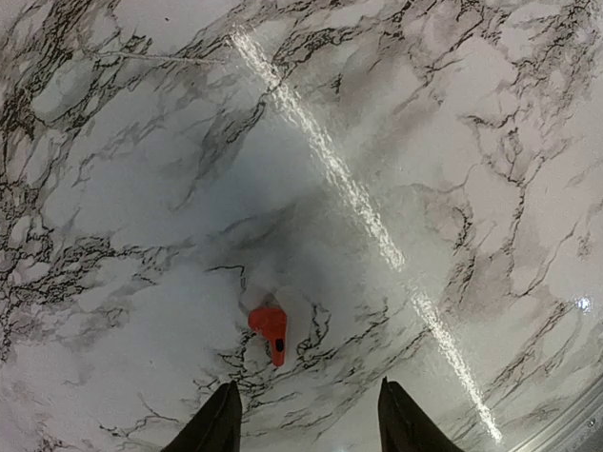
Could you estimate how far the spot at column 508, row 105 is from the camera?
0.120 meters.
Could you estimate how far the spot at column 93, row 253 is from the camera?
0.128 meters.
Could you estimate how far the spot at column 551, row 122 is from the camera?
0.122 meters.
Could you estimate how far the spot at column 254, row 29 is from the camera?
0.110 meters.
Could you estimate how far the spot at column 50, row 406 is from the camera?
0.151 meters.
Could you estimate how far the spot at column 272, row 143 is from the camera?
0.121 meters.
